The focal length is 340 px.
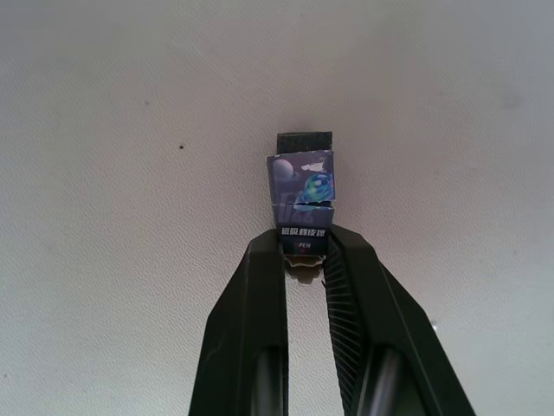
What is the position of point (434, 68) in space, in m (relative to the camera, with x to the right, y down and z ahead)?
(0.049, -0.043, 0.104)

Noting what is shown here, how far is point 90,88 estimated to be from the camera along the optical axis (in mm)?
98

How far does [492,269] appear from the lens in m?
0.12

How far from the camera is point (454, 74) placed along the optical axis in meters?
0.10

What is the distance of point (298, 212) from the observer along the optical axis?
8.8 cm

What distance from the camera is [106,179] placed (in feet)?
0.34

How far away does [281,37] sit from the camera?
10.0cm

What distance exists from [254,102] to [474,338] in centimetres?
11.0

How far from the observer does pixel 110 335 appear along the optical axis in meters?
0.11

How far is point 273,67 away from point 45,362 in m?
0.12

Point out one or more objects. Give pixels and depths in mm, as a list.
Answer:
- eraser (299, 186): 87 mm

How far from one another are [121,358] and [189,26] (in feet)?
0.35

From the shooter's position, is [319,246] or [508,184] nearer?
[319,246]

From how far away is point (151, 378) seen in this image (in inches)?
4.49

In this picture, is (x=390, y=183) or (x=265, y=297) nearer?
(x=265, y=297)

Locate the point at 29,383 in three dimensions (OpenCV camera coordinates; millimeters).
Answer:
(-81, 59, 113)

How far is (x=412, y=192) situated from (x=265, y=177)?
0.155 ft
